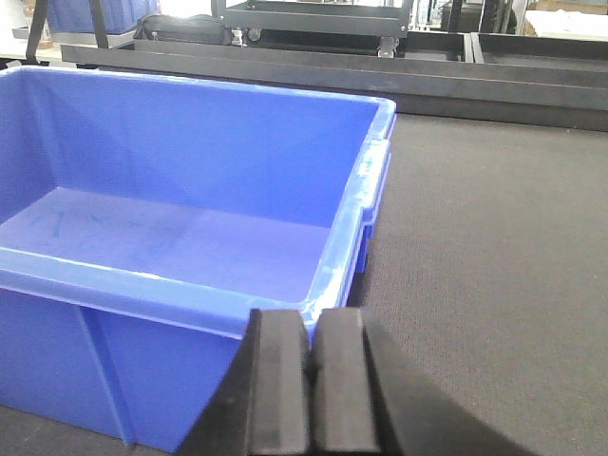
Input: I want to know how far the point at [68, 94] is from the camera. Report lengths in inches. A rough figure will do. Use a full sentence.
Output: The point at [68, 94] appears at a camera distance of 22 inches.
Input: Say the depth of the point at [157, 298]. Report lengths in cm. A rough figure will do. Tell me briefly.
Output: The point at [157, 298] sits 22 centimetres from the camera.
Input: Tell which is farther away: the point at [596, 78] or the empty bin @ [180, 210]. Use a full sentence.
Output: Of the point at [596, 78] and the empty bin @ [180, 210], the one farther from the camera is the point at [596, 78].
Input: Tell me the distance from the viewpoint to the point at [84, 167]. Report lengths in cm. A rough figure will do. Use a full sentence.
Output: Seen from the camera, the point at [84, 167] lies at a depth of 61 centimetres.
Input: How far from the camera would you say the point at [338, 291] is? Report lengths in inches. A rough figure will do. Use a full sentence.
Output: Measured from the camera, the point at [338, 291] is 9 inches away.
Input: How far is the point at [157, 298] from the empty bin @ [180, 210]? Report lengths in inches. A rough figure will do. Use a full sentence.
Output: Measured in 3D, the distance from the point at [157, 298] to the empty bin @ [180, 210] is 15 inches.
